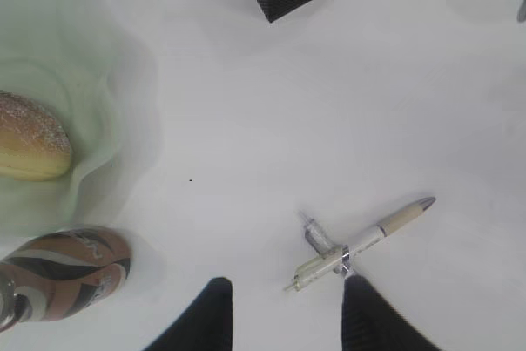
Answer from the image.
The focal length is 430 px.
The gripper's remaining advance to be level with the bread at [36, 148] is 20 centimetres.
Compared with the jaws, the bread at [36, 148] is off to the left.
